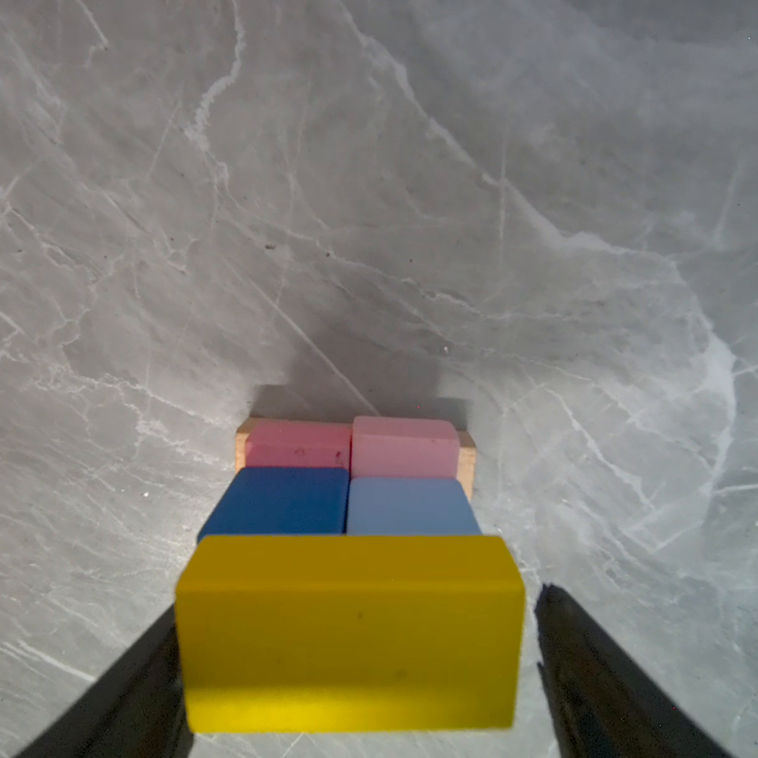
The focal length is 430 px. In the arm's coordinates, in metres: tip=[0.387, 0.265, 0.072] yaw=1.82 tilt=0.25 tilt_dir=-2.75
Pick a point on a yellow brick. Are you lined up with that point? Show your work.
Yellow brick: at (351, 630)
Spot straight below the gripper: (368, 610)
Gap right in the picture ≈ -0.002 m
Gap up in the picture ≈ 0.012 m (measured in the arm's xy plane; from this camera angle, the point appears below the landing spot)
Picture right, in the arm's axes = (cos(yaw), sin(yaw)) = (cos(1.82), sin(1.82)) = (-0.247, 0.969)
Picture up, in the arm's axes = (-sin(yaw), cos(yaw)) = (-0.969, -0.247)
Move = gap right · picture right + gap up · picture up = -0.002 · (-0.247, 0.969) + 0.012 · (-0.969, -0.247) = (-0.011, -0.005) m
Target = tip + move = (0.387, 0.265) + (-0.011, -0.005) = (0.376, 0.260) m
Distance to move = √((-0.011)² + (-0.005)²) = 0.012 m
Lined up (within 0.02 m)? 0.012 < 0.02, so yes
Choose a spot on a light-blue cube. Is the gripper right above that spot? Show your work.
Light-blue cube: at (407, 515)
Spot straight below the gripper: (368, 610)
Gap right in the picture ≈ 0.008 m
Gap up in the picture ≈ 0.016 m
Picture right, in the arm's axes = (cos(yaw), sin(yaw)) = (cos(1.82), sin(1.82)) = (-0.247, 0.969)
Picture up, in the arm's axes = (-sin(yaw), cos(yaw)) = (-0.969, -0.247)
Move = gap right · picture right + gap up · picture up = 0.008 · (-0.247, 0.969) + 0.016 · (-0.969, -0.247) = (-0.017, 0.004) m
Target = tip + move = (0.387, 0.265) + (-0.017, 0.004) = (0.370, 0.269) m
Distance to move = √((-0.017)² + 0.004²) = 0.017 m
Lined up (within 0.02 m)? 0.017 < 0.02, so yes
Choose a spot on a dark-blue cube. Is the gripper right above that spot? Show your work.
Dark-blue cube: at (276, 502)
Spot straight below the gripper: (368, 610)
Gap right in the picture ≈ -0.022 m
Gap up in the picture ≈ 0.019 m
Picture right, in the arm's axes = (cos(yaw), sin(yaw)) = (cos(1.82), sin(1.82)) = (-0.247, 0.969)
Picture up, in the arm's axes = (-sin(yaw), cos(yaw)) = (-0.969, -0.247)
Move = gap right · picture right + gap up · picture up = -0.022 · (-0.247, 0.969) + 0.019 · (-0.969, -0.247) = (-0.013, -0.026) m
Target = tip + move = (0.387, 0.265) + (-0.013, -0.026) = (0.374, 0.239) m
Distance to move = √((-0.013)² + (-0.026)²) = 0.029 m
Lined up (within 0.02 m)? 0.029 ≥ 0.02, so no
